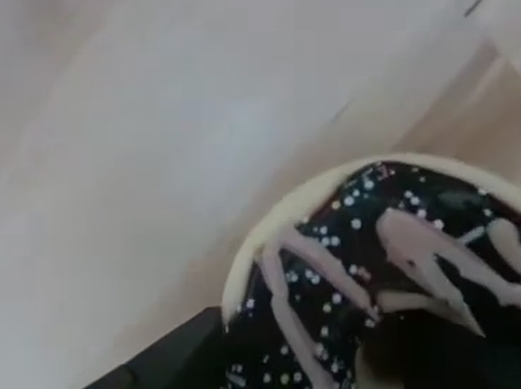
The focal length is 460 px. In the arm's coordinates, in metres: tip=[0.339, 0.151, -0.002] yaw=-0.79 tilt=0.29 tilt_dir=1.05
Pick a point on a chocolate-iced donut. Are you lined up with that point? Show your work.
Chocolate-iced donut: at (439, 254)
Where the gripper would land: (316, 323)
Error right in the image ≈ 0.023 m
Error up in the image ≈ 0.018 m
Image right, in the arm's axes = (cos(yaw), sin(yaw)) = (cos(-0.79), sin(-0.79)) = (0.704, -0.710)
Image up, in the arm's axes = (-sin(yaw), cos(yaw)) = (0.710, 0.704)
Move = error right * image right + error up * image up = 0.023 * (0.704, -0.710) + 0.018 * (0.710, 0.704) = (0.029, -0.004) m
New position = tip + move = (0.339, 0.151) + (0.029, -0.004) = (0.368, 0.147) m
Distance to move = sqrt(0.029^2 + (-0.004)^2) = 0.029 m
Lined up (within 0.02 m)? 0.029 >= 0.02, so no
